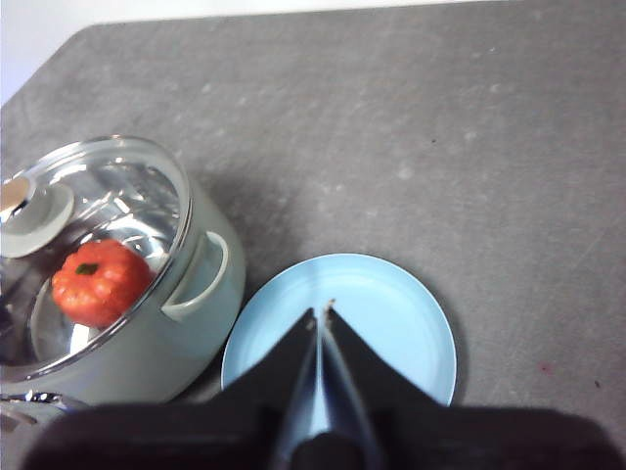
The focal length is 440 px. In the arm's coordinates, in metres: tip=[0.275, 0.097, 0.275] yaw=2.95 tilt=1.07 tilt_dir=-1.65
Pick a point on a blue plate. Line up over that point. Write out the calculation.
Blue plate: pixel (401, 313)
Spot straight below the gripper: below the image
Offset right in the image ≈ 0.026 m
Offset up in the image ≈ 0.132 m
Image right, in the arm's axes = (cos(yaw), sin(yaw)) = (cos(2.95), sin(2.95)) = (-0.982, 0.190)
Image up, in the arm's axes = (-sin(yaw), cos(yaw)) = (-0.190, -0.982)
Move = offset right · image right + offset up · image up = 0.026 · (-0.982, 0.190) + 0.132 · (-0.190, -0.982) = (-0.051, -0.125) m
New position = tip + move = (0.275, 0.097) + (-0.051, -0.125) = (0.224, -0.028) m
Distance to move = √((-0.051)² + (-0.125)²) = 0.135 m
Lined up already (within 0.02 m)? 0.135 ≥ 0.02, so no
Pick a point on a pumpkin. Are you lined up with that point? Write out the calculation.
Pumpkin: pixel (101, 282)
Spot straight below the gripper: below the image
Offset right in the image ≈ -0.219 m
Offset up in the image ≈ 0.139 m
Image right, in the arm's axes = (cos(yaw), sin(yaw)) = (cos(2.95), sin(2.95)) = (-0.982, 0.190)
Image up, in the arm's axes = (-sin(yaw), cos(yaw)) = (-0.190, -0.982)
Move = offset right · image right + offset up · image up = -0.219 · (-0.982, 0.190) + 0.139 · (-0.190, -0.982) = (0.189, -0.178) m
New position = tip + move = (0.275, 0.097) + (0.189, -0.178) = (0.464, -0.081) m
Distance to move = √(0.189² + (-0.178)²) = 0.260 m
Lined up (within 0.02 m)? 0.260 ≥ 0.02, so no
